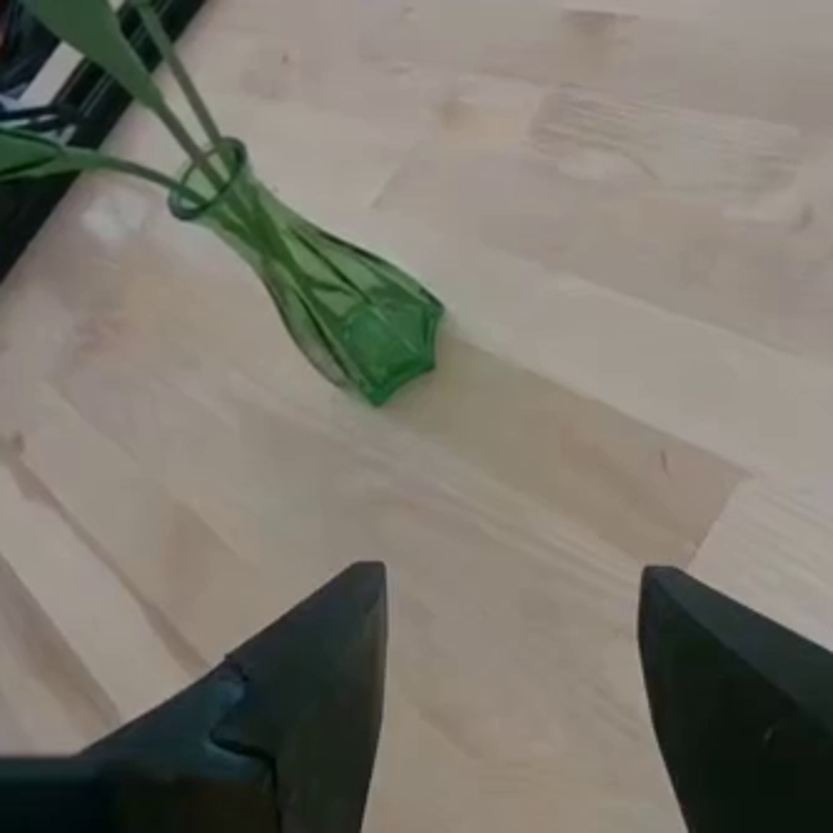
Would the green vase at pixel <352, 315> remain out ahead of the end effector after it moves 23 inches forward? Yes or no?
no

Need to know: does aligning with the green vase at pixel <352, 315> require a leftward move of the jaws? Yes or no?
yes

